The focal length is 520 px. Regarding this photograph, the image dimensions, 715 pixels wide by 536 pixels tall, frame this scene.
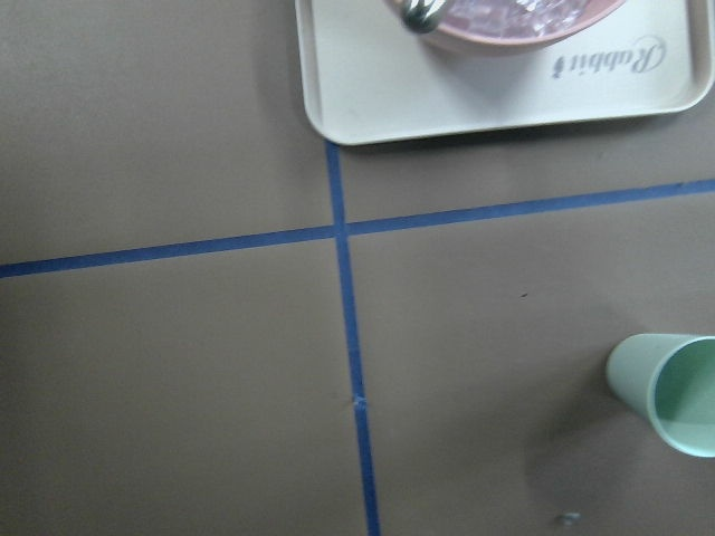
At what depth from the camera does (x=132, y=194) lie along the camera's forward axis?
426 millimetres

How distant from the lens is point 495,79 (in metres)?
0.415

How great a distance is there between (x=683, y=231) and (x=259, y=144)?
35.2 cm

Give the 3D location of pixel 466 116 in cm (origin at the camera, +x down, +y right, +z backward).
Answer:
(-12.4, 8.7, -41.6)

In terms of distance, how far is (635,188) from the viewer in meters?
0.422

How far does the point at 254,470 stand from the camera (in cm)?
43.5

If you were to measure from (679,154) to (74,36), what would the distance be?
501 mm

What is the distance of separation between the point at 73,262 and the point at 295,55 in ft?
0.819

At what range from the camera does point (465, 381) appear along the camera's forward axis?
16.96 inches

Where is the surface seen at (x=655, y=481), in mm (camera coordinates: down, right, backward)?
(176, 248, -433)

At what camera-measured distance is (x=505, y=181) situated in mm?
423

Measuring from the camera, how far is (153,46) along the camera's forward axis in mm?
419

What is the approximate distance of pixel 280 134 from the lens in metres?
0.421

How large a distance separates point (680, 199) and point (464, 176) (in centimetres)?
17.8

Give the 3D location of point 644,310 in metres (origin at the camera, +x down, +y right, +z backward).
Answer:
(0.033, 0.235, -0.427)

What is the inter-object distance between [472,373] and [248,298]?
0.195 metres

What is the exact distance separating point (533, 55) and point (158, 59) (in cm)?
30.2

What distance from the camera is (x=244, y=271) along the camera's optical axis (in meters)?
0.428
